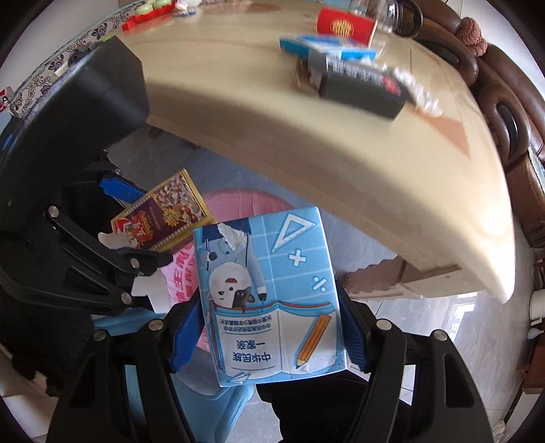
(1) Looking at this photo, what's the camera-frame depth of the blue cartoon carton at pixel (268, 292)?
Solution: I'd say 8.6 centimetres.
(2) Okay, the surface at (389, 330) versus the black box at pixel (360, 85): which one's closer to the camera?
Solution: It looks like the surface at (389, 330) is nearer.
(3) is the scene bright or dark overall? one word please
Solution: bright
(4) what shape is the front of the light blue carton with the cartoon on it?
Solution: it's roughly square.
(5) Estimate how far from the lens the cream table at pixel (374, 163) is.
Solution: About 14.1 centimetres from the camera.
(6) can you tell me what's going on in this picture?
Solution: a black gripper holds a light blue cartoon carton beside a cream table with several items on it, with brown leather seating in the background.
